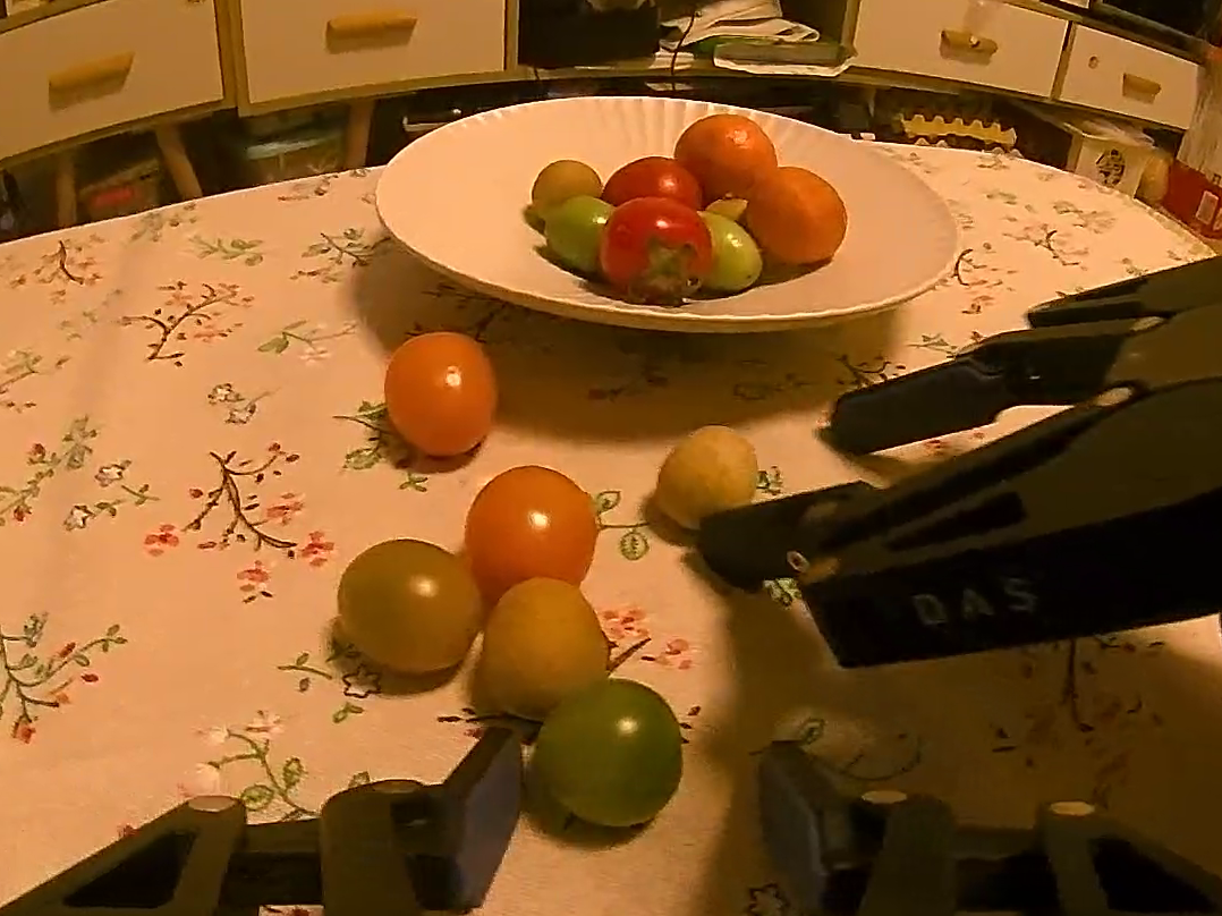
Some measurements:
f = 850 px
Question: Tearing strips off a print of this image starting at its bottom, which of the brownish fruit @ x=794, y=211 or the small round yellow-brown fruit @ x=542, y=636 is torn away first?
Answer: The small round yellow-brown fruit.

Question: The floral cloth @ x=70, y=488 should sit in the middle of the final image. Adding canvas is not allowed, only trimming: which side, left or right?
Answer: Right.

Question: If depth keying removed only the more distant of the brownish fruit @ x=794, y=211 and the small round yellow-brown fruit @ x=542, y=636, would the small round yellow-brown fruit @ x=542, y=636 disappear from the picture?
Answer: No.

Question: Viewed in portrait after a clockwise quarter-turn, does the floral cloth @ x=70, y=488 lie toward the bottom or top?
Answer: Top.

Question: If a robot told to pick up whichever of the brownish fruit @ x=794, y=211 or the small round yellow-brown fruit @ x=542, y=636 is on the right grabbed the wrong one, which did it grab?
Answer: The small round yellow-brown fruit.

